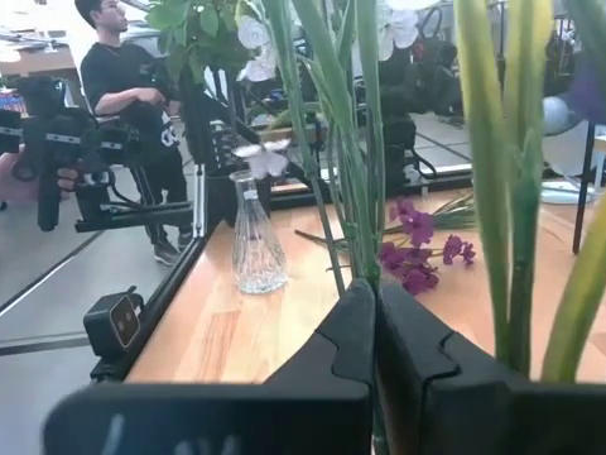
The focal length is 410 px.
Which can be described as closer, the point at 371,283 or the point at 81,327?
the point at 371,283

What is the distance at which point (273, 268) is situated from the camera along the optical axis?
1.672ft

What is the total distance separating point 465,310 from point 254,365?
0.22 m

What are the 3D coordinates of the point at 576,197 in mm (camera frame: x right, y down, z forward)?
(458, -50, 642)

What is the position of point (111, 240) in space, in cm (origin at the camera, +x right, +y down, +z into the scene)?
(-148.4, 10.2, 326.5)

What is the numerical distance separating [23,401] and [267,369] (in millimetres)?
1711

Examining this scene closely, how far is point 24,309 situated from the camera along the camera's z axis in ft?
7.73

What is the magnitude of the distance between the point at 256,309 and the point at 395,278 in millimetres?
163

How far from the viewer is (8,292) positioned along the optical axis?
2.58 meters

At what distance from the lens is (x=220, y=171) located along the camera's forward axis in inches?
30.55

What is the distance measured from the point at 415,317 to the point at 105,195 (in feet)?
2.84

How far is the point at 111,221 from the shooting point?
0.83 metres

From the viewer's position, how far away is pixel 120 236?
330.3cm

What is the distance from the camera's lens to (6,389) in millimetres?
1704

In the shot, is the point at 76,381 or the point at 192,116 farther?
the point at 76,381

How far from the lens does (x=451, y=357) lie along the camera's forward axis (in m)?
0.06

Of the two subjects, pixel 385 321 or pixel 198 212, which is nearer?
pixel 385 321
